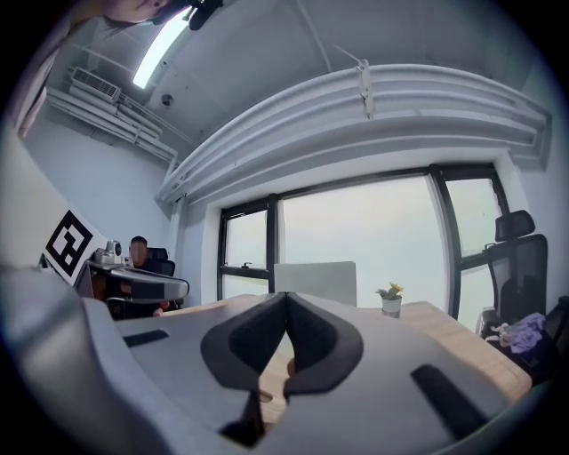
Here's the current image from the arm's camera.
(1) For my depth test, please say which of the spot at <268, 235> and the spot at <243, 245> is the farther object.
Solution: spot at <243, 245>
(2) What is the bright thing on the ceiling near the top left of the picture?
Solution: a strip light
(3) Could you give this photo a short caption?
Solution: Gripper's view of a bright office
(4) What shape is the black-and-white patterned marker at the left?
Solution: square
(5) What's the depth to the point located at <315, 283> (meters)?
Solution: 0.36
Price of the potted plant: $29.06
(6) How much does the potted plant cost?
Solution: $29.06
